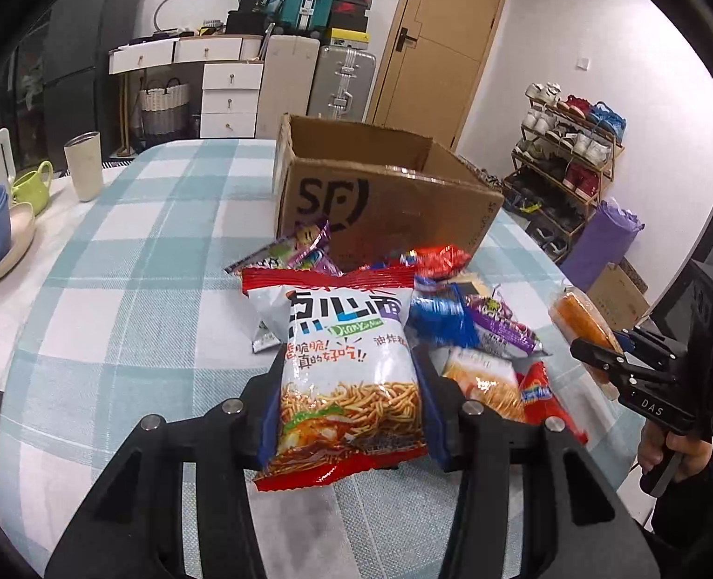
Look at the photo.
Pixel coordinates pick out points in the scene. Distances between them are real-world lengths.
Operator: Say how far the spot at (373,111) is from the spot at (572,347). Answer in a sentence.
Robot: It comes to 121.2 in.
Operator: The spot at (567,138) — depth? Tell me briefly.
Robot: Roughly 57.1 in.
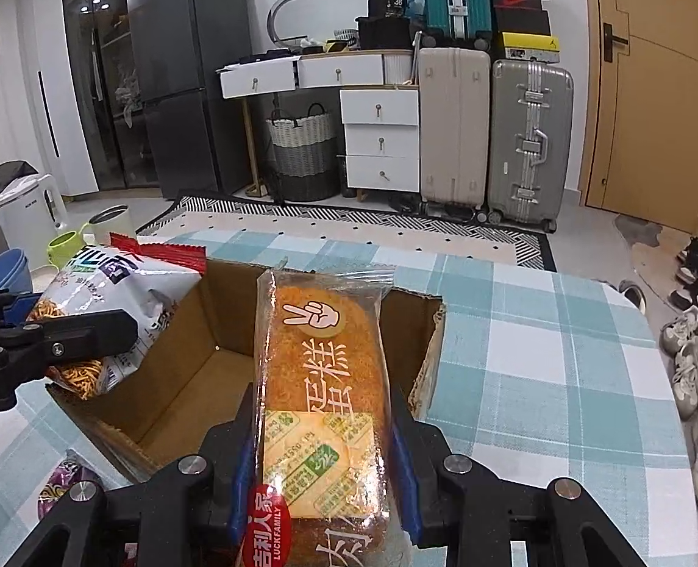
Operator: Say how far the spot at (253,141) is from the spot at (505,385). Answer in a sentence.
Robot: It comes to 98.2 in.
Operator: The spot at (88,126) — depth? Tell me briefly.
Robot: Roughly 105.1 in.
